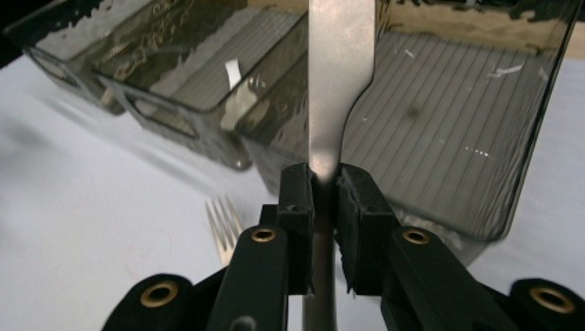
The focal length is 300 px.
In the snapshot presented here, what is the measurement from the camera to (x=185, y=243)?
0.237m

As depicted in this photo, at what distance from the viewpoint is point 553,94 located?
0.253 m

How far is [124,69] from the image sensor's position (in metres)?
0.326

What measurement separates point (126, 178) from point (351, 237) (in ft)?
0.899

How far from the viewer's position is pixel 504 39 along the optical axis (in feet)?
0.960

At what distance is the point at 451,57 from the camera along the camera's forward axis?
0.987ft

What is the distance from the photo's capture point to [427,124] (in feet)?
0.850

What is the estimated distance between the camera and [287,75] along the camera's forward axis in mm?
216

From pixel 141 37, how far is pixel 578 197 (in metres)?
0.415

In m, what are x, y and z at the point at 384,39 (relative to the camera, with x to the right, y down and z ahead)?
(0.103, -0.142, 0.335)

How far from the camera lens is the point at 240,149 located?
0.247m

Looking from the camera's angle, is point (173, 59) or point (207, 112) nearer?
point (207, 112)

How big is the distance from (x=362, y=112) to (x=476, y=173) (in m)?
0.107

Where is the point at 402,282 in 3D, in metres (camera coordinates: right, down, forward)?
(0.023, 0.024, 0.061)

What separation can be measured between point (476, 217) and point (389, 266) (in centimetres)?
17.3

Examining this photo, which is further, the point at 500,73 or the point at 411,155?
the point at 500,73

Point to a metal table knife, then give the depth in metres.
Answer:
(341, 76), 0.094 metres

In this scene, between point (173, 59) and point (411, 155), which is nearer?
point (411, 155)
